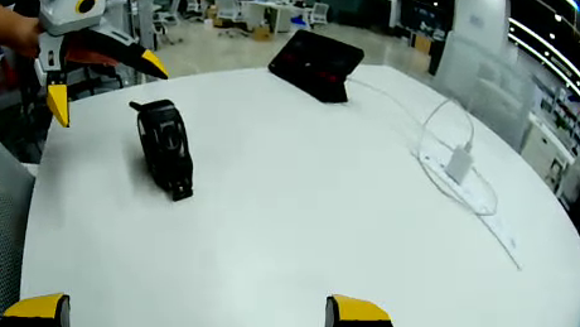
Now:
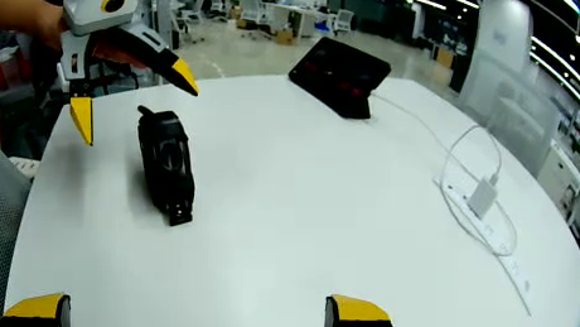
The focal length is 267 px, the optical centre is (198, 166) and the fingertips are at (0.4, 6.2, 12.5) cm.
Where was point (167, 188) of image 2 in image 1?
[167, 168]
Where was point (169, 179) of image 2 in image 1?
[169, 160]
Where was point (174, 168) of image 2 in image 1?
[174, 147]
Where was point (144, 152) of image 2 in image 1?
[144, 138]
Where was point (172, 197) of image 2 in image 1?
[173, 175]
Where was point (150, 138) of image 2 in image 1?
[150, 123]
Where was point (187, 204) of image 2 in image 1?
[187, 181]
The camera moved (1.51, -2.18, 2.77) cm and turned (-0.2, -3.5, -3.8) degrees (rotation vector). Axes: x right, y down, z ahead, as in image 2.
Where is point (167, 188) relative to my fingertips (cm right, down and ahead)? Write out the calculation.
Match in image 1: (167, 168)
Lens distortion: small
Corrected for the turn = (167, 168) rotated by (0.2, 3.5, 3.8) degrees = (183, 166)
Shift in y = 166 - 188 = -22 px
Pixels from centre = 166 - 166 = 0 px
Depth = (focal length · move down - pixels from centre · move ahead) / shift = (267 · (-2.18) - 0 · 2.77) / (-22) = (-582.06 - 0) / (-22) = -582.06 / (-22) = 26.5 cm
Right of the camera = (x - centre x) · depth / focal length = (167 - 198) · 26.5 / 267 = -3.1 cm
Down from the camera = (y - centre y) · depth / focal length = (188 - 166) · 26.5 / 267 = 2.2 cm
Offset = (right, down, depth) - fingertips = (-3.1, 2.2, 26.5) - (0.4, 6.2, 12.5) = (-3.5, -4.0, 14.0) cm
If I closed now, would that point be between the fingertips? no
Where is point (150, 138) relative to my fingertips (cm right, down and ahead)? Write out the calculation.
Match in image 1: (150, 123)
Lens distortion: small
Corrected for the turn = (150, 123) rotated by (0.2, 3.5, 3.8) degrees = (170, 120)
Shift in x = 170 - 150 = 20 px
Pixels from centre = 170 - 198 = -28 px
Depth = (focal length · move right - pixels from centre · move ahead) / shift = (267 · 1.51 - (-28) · 2.77) / 20 = (403.17 - (-77.56)) / 20 = 480.73 / 20 = 24.0 cm
Right of the camera = (x - centre x) · depth / focal length = (150 - 198) · 24.0 / 267 = -4.3 cm
Down from the camera = (y - centre y) · depth / focal length = (138 - 166) · 24.0 / 267 = -2.5 cm
Offset = (right, down, depth) - fingertips = (-4.3, -2.5, 24.0) - (0.4, 6.2, 12.5) = (-4.7, -8.7, 11.5) cm
If I closed now, would that point be between the fingertips? no
